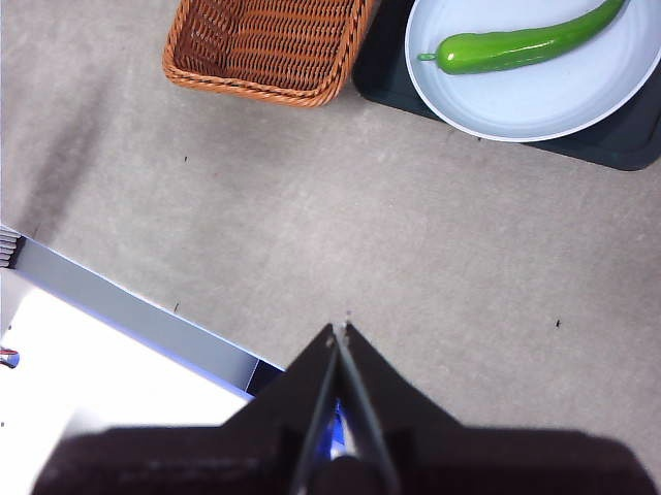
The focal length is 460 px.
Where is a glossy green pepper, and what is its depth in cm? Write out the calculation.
Position in the image: (526, 43)
Edge pixels: (521, 29), (529, 64)
Apparent size = √((529 - 521)² + (64 - 29)²) = 36 px
Physical size ≈ 2.8 cm
Distance from the camera = focal length · physical size / apparent size = 460 · 2.8 / 36 = 35.8 cm
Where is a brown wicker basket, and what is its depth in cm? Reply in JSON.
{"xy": [270, 47], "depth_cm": 46.6}
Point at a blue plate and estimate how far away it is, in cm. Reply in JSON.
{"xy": [537, 98], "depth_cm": 38.5}
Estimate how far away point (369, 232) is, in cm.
41.7
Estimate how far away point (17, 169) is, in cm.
56.6
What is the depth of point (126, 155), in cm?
51.8
